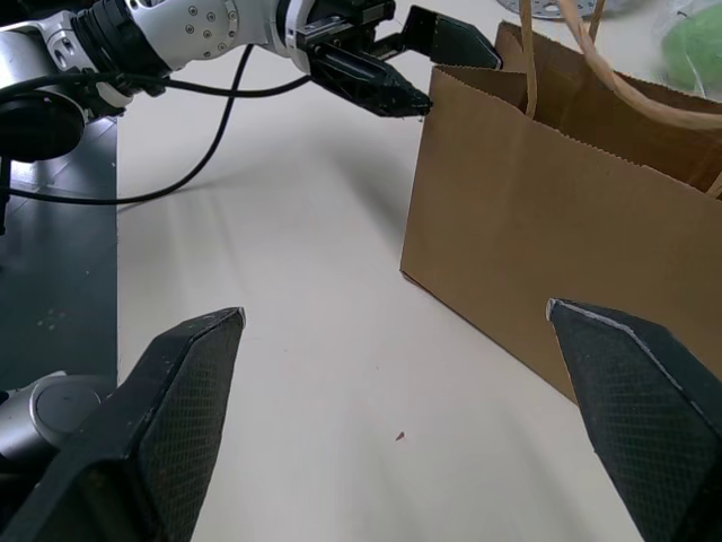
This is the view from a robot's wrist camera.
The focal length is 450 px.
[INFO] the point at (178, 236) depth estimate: 0.385 meters
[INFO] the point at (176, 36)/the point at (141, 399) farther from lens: the point at (176, 36)
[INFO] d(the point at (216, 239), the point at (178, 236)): 0.034 meters
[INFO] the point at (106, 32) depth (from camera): 0.295 meters
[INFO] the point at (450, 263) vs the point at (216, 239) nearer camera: the point at (450, 263)
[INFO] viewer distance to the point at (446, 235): 0.287 meters
